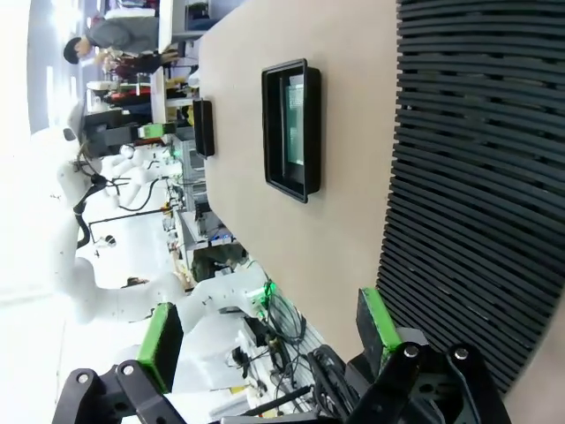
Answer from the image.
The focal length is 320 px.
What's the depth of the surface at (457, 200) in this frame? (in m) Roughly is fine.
Depth: 0.23m.

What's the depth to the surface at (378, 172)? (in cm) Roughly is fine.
About 33cm.

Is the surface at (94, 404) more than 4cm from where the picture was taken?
Yes.

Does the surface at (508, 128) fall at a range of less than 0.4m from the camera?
Yes.

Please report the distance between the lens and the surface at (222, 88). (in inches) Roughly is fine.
It's 30in away.

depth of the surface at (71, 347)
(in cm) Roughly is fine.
It's 275cm away.

